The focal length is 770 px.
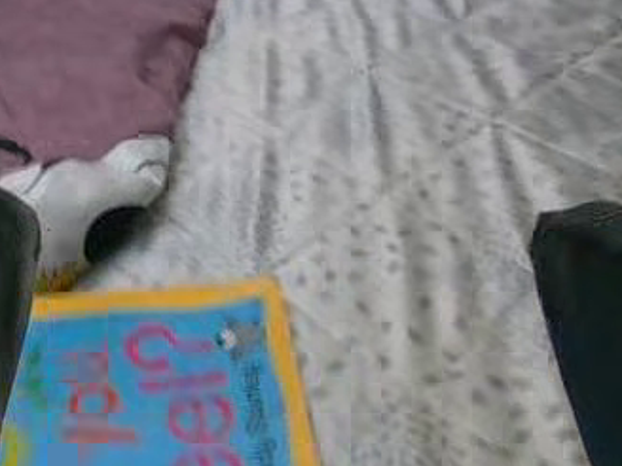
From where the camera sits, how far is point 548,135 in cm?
49.2

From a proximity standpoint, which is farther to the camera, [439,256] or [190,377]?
[439,256]

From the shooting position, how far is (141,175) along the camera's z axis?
40.5cm

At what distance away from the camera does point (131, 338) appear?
1.135 feet

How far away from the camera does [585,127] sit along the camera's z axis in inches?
19.71

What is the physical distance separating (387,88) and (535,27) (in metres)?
0.15

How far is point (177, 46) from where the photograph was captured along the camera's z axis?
1.719ft

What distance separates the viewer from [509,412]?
34.3cm

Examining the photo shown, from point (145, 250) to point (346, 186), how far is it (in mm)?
123

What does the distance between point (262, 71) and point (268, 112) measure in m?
0.05

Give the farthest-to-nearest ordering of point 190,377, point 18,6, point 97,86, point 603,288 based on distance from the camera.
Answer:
point 18,6, point 97,86, point 190,377, point 603,288

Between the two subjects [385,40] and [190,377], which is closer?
[190,377]

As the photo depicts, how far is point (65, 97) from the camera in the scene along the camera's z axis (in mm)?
465

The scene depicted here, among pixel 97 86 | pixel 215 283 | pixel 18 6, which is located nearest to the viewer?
pixel 215 283

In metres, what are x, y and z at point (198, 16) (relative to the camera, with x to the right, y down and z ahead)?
(-0.085, -0.164, 0.567)

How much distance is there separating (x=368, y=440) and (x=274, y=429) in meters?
0.04

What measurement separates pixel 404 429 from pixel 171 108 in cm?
23.9

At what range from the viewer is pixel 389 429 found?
333 mm

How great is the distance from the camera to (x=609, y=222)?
0.304 ft

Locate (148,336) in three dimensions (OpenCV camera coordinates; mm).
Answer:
(-74, 47, 348)

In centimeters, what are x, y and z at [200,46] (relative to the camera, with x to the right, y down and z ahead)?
(-8.2, -13.9, 56.1)

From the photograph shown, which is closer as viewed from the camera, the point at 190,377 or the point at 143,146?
the point at 190,377

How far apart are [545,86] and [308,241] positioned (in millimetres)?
226
